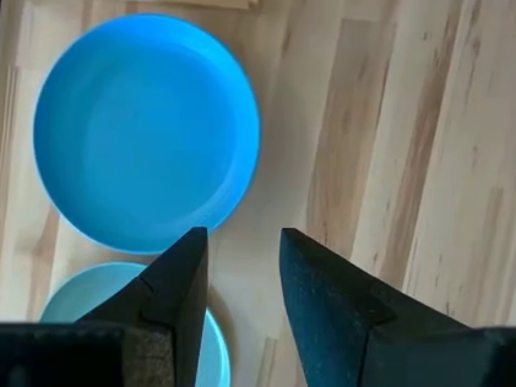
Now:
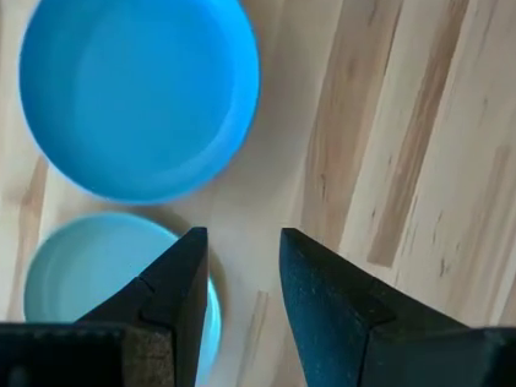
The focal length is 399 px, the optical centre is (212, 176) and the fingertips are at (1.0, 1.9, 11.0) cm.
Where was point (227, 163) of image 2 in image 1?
[232, 212]
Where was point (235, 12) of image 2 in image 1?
[235, 72]
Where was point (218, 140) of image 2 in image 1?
[223, 190]
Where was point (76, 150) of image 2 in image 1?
[86, 201]
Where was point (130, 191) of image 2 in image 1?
[137, 241]
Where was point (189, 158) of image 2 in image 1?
[193, 208]
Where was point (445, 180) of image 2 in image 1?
[442, 224]
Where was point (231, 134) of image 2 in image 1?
[235, 184]
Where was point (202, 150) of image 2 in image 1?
[207, 200]
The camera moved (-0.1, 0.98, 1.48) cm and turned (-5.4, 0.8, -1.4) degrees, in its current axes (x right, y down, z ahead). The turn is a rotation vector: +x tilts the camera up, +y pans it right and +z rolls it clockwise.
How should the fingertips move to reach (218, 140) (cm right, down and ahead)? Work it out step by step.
In image 1: (223, 190)
Lens distortion: small
With the camera's turn undone = (223, 190) rotated by (5.4, -0.8, 1.4) degrees = (218, 153)
Shift in y = 153 - 140 = 13 px
Pixels from centre = 153 - 176 = -23 px
Depth = (focal length * move down - pixels from centre * move ahead) / shift = (399 * 0.98 - (-23) * 1.48) / 13 = (391.02 - (-34.04)) / 13 = 425.06 / 13 = 32.7 cm
Right of the camera = (x - centre x) * depth / focal length = (218 - 212) * 32.7 / 399 = 0.5 cm
Down from the camera = (y - centre y) * depth / focal length = (140 - 176) * 32.7 / 399 = -3.0 cm
Offset = (right, down, depth) - fingertips = (0.5, -3.0, 32.7) - (1.0, 1.9, 11.0) = (-0.5, -4.9, 21.7) cm
If I closed now, would that point be between the fingertips? no
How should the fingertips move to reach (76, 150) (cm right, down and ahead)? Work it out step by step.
In image 1: (86, 201)
Lens distortion: small, but the shift is too small to rely on once the turn is undone
Depth ~ 34.1 cm
Right of the camera = (x - centre x) * depth / focal length = (76 - 212) * 34.1 / 399 = -11.6 cm
Down from the camera = (y - centre y) * depth / focal length = (150 - 176) * 34.1 / 399 = -2.2 cm
Offset = (right, down, depth) - fingertips = (-11.6, -2.2, 34.1) - (1.0, 1.9, 11.0) = (-12.6, -4.1, 23.1) cm
If I closed now, would that point be between the fingertips? no
